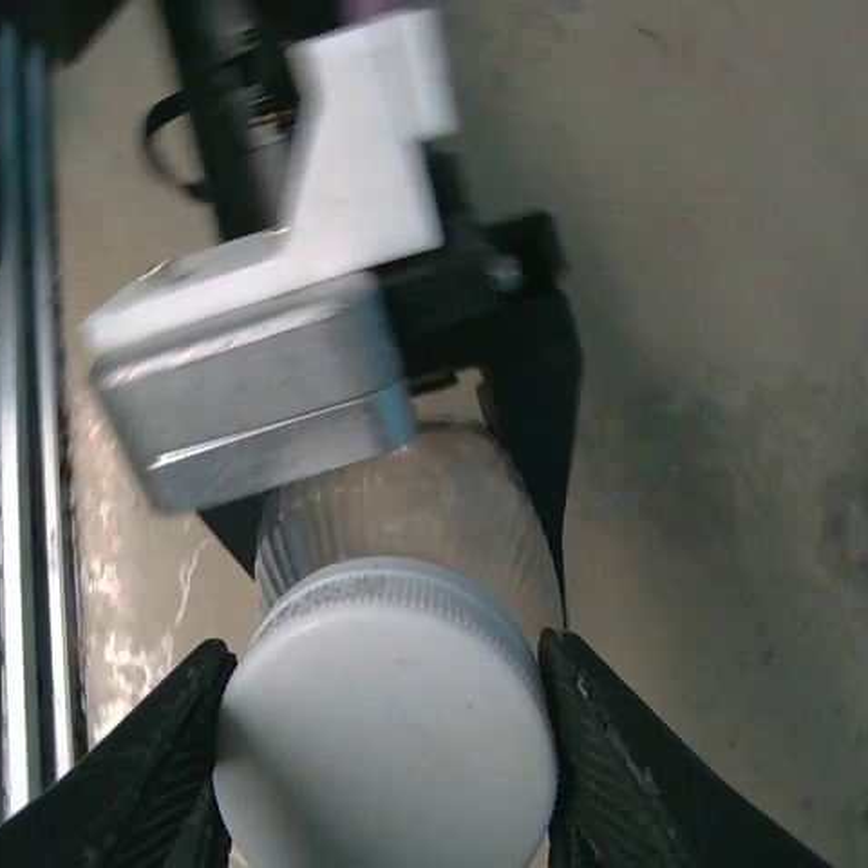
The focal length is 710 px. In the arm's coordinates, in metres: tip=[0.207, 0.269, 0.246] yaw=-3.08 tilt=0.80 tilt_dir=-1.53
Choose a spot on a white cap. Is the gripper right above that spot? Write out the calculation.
White cap: pixel (384, 731)
Spot straight below the gripper: (389, 671)
Gap right in the picture: about 0.000 m
Gap up in the picture: about -0.006 m
Picture right, in the arm's axes = (cos(yaw), sin(yaw)) = (cos(-3.08), sin(-3.08)) = (-0.998, -0.062)
Picture up, in the arm's axes = (-sin(yaw), cos(yaw)) = (0.062, -0.998)
Move = gap right * picture right + gap up * picture up = 0.000 * (-0.998, -0.062) + (-0.006) * (0.062, -0.998) = (0.000, 0.006) m
Goal = tip + move = (0.207, 0.269) + (0.000, 0.006) = (0.207, 0.275) m
Length of the move = sqrt(0.000^2 + 0.006^2) = 0.006 m
Lined up (within 0.02 m)? 0.006 < 0.02, so yes
